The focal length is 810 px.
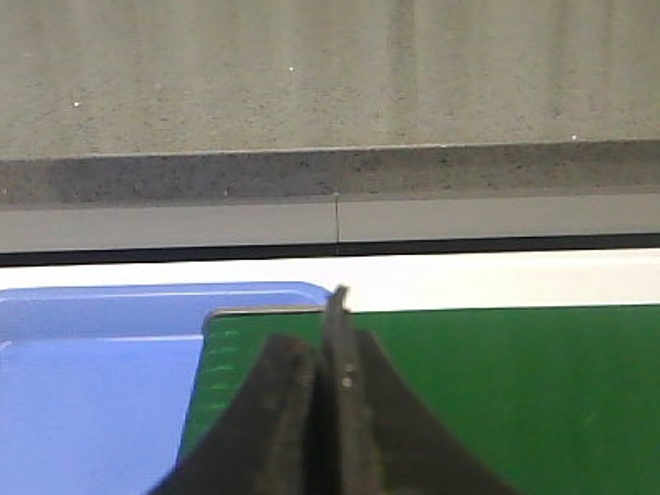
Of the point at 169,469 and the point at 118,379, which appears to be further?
the point at 118,379

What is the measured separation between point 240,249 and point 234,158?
0.087 m

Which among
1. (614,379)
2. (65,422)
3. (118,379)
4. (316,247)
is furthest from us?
(316,247)

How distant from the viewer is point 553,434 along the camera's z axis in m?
0.378

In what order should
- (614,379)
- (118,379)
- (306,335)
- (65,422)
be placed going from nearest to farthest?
(614,379) < (306,335) < (65,422) < (118,379)

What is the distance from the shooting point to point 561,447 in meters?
0.371

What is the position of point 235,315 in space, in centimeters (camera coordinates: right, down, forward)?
(-5.3, 3.8, 46.1)

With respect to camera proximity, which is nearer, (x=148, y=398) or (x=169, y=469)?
(x=169, y=469)

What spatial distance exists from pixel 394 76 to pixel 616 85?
193 mm

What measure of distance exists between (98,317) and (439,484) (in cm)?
50.3

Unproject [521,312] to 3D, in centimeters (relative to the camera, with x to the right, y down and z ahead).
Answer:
(10.7, 3.6, 45.9)

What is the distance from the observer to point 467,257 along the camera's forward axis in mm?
642

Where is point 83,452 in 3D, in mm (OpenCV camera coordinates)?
(-139, 115, 466)

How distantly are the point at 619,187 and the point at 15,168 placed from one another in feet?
1.491

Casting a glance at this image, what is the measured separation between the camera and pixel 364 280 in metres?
0.619

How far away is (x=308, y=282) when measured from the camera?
24.47 inches

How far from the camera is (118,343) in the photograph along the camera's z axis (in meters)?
0.552

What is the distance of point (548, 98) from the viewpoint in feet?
2.238

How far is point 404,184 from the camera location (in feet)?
2.025

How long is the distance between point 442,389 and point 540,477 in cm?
6.7

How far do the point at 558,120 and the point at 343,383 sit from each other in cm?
57.8

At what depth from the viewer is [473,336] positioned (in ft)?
1.452
